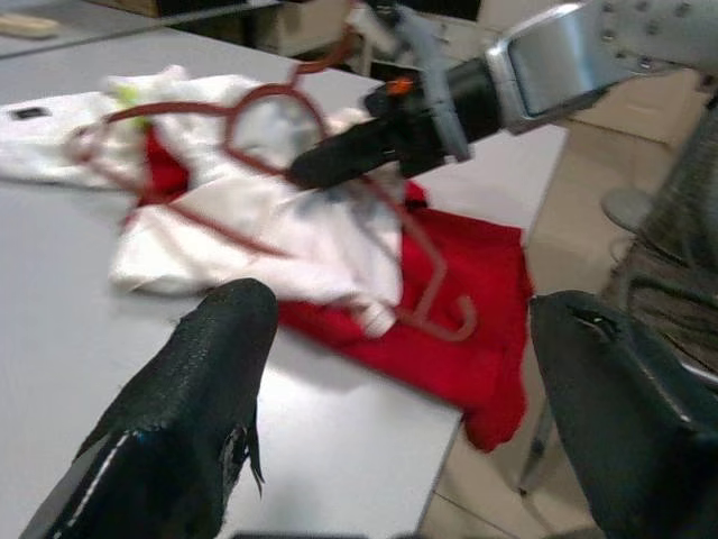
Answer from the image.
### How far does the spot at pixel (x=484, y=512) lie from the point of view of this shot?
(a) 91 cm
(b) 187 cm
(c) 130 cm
a

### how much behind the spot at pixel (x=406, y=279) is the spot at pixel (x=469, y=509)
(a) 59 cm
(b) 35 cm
a

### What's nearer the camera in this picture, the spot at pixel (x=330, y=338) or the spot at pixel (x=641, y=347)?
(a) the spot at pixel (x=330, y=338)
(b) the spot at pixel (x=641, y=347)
b

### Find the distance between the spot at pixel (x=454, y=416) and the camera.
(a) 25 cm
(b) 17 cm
a

